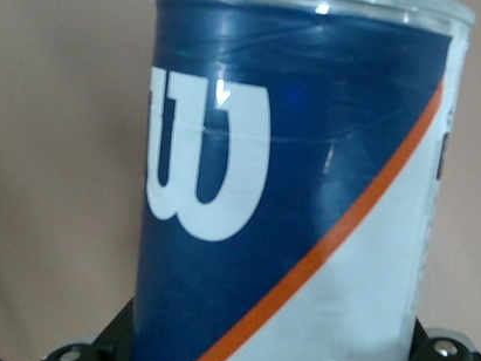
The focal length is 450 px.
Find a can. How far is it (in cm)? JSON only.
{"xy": [297, 203], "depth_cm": 8.7}
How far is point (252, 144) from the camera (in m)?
0.09
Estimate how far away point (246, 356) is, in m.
0.09
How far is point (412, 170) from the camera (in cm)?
9.5
